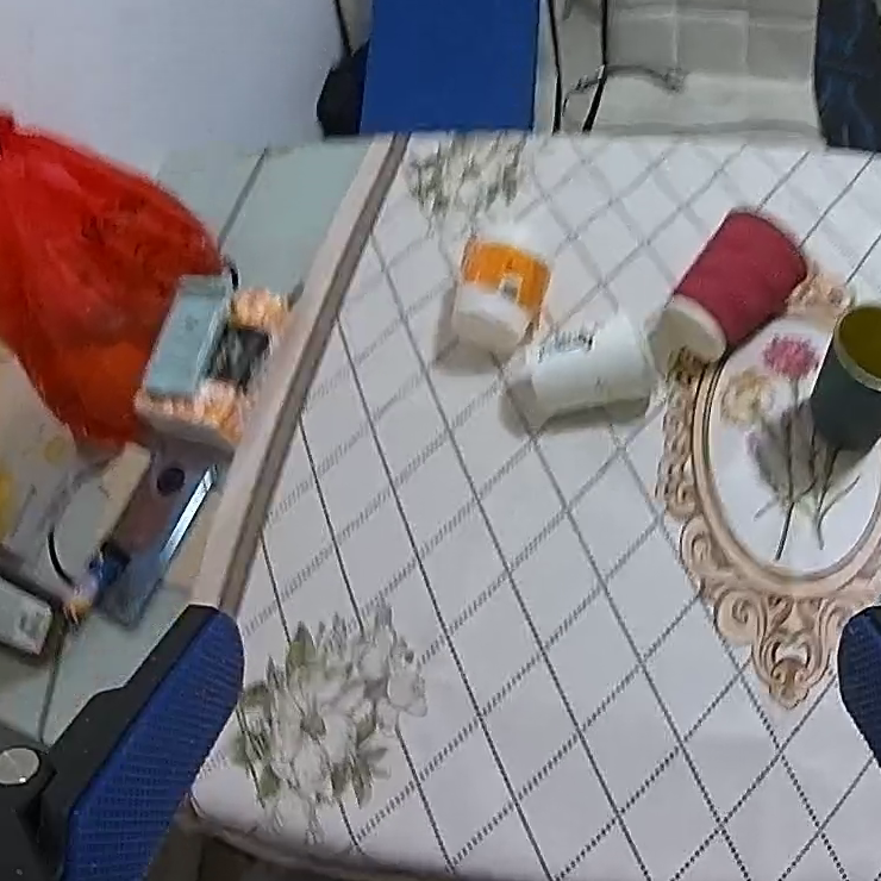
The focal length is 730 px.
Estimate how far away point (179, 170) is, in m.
0.80
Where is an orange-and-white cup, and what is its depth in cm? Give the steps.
Position in the image: (497, 298)
Edge pixels: (485, 350), (517, 222)
Span in pixels = √((517 − 485)² + (350 − 222)²) = 132 px
Actual span ≈ 10.7 cm
Depth = focal length × actual span ÷ span in pixels = 730 × 10.7 ÷ 132 = 59.2 cm
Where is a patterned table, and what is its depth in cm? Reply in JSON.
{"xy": [532, 661], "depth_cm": 46.5}
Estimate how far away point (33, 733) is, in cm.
45.0
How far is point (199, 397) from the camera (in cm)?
54.1
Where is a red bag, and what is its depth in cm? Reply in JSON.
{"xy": [68, 256], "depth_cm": 51.5}
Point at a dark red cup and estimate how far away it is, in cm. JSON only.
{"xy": [726, 298], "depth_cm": 53.6}
